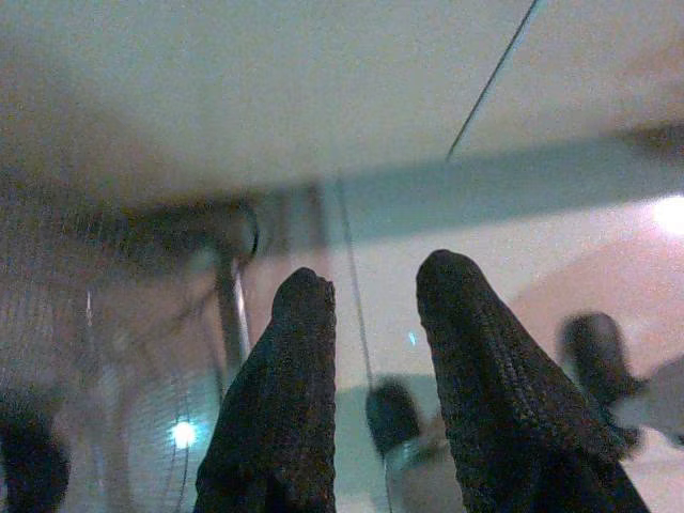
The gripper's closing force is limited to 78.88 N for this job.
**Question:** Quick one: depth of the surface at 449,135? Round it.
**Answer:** ~49 centimetres.

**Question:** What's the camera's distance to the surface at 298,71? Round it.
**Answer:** ~30 centimetres.

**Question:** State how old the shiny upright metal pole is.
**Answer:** I can't tell the pole's age from the photo.

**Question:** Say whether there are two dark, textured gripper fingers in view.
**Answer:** Yes, two dark, textured fingers reach up from the bottom of the photo.

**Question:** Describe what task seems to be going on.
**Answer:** The gripper seems to be held open near a smooth, reflective surface, but the exact task isn't clear.

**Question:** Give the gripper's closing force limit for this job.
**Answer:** 78.88 N

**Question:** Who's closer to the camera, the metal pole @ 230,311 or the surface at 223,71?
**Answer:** The surface at 223,71.

